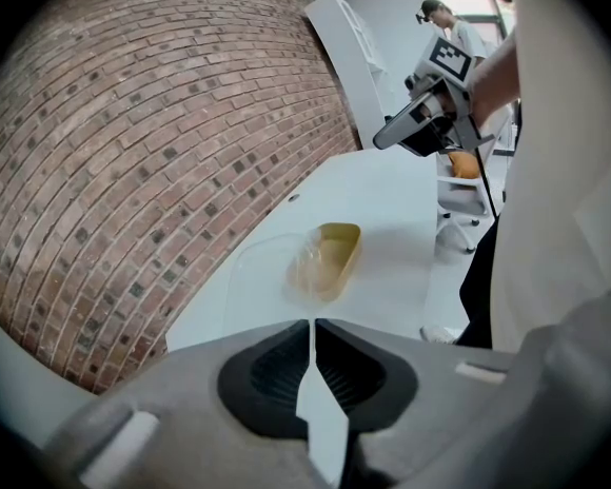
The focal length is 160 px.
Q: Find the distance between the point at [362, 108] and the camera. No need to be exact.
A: 39 in
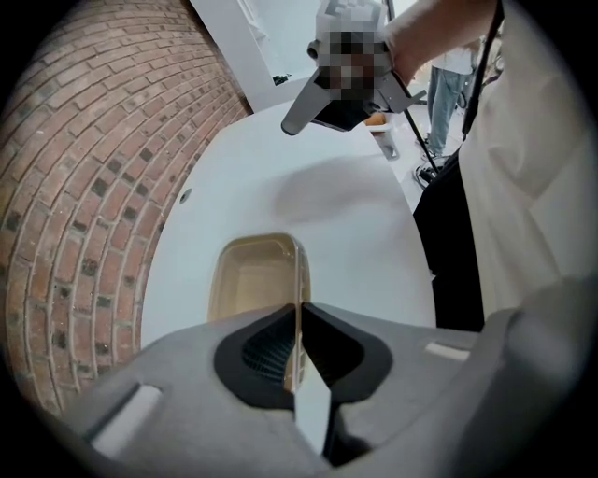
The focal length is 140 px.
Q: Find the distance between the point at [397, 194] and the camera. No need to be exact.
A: 7 in
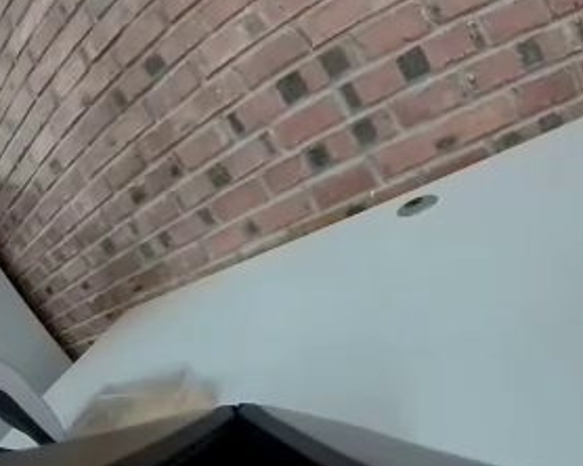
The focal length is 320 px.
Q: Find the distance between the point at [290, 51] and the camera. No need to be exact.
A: 18 in
